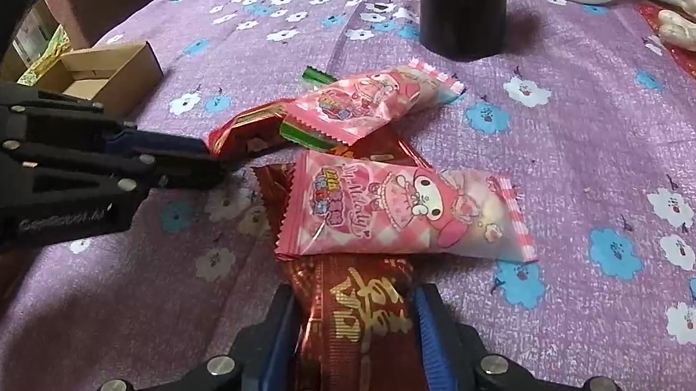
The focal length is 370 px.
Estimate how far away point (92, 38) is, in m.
1.009
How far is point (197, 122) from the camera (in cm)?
22.7
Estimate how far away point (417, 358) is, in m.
0.102
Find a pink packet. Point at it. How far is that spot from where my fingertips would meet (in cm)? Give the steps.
Where the fingertips would meet: at (360, 299), depth ≈ 12.9 cm
Pink packet: at (354, 206), depth ≈ 12.0 cm
Forward = object depth - fingertip depth = 12.0 - 12.9 = -0.9 cm
Right of the fingertips ≈ -0.2 cm
Down from the fingertips ≈ -3.3 cm
Distance = √(forward² + right² + down²) = √((-0.9)² + (-0.2)² + (-3.3)²) = 3.4 cm
